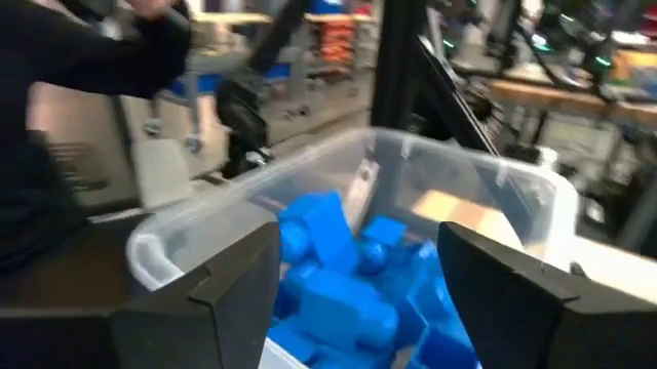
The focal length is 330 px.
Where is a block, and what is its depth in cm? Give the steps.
Position in the image: (315, 232)
Edges: (314, 194), (320, 266)
Size in pixels = sqrt((320 - 314)^2 + (266 - 194)^2) = 72 px
True size ≈ 5.2 cm
Distance = focal length * true size / size in pixels = 330 * 5.2 / 72 = 23.8 cm
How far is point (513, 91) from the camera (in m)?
1.42
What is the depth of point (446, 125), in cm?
31.0
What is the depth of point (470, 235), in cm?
9.3
